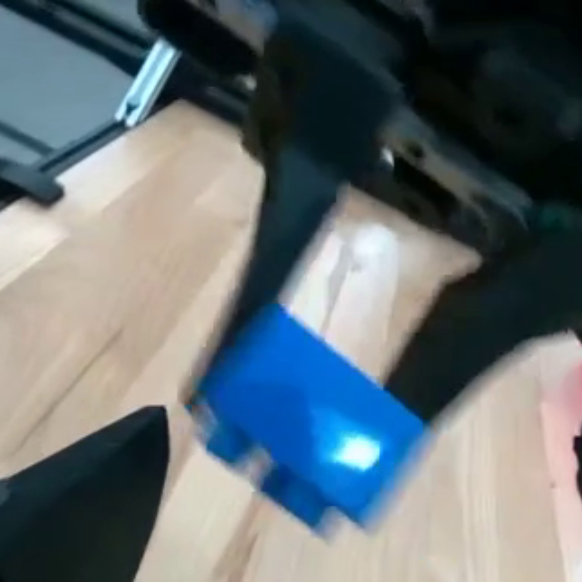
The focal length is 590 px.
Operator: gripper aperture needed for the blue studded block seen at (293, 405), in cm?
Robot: Roughly 3 cm.
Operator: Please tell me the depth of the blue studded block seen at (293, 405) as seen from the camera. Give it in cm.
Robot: Its depth is about 9 cm.
